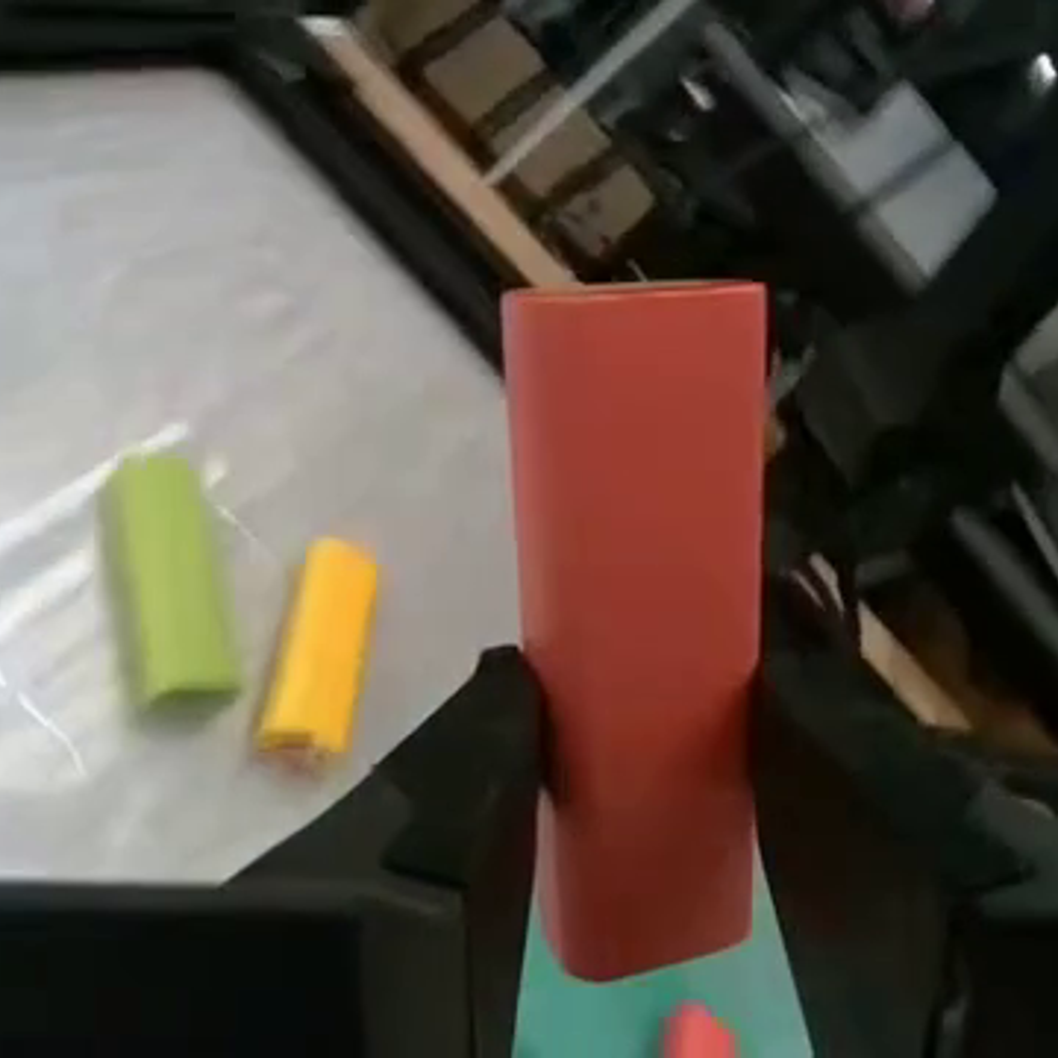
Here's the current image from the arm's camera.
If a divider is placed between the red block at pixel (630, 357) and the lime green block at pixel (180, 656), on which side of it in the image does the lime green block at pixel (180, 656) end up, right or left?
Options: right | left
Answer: left
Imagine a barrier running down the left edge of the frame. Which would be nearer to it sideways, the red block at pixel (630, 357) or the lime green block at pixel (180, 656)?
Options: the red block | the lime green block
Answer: the lime green block
